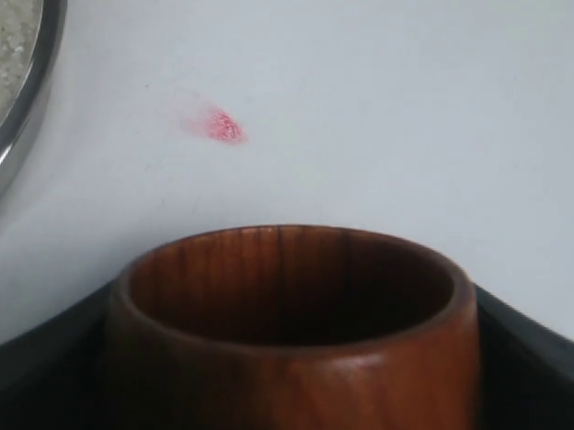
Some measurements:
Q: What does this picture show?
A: It shows a close view of a round, brown wooden vessel over a whitish surface, with the edge of a metal-rimmed container in the corner.
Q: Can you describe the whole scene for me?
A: A reddish-brown wooden cup or bowl, with visible grain, fills the lower part of the view, with dark shapes on either side of it. Behind it is a pale, plain surface with a small red smudge. At the upper left, part of a round metal-rimmed container with something pale and grainy in it is visible.
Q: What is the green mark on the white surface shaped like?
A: The mark is red, a small smudge.
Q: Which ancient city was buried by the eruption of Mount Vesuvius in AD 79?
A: Pompeii
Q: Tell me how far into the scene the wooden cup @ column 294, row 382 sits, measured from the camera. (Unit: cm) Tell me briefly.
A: 6.4 cm from the camera.
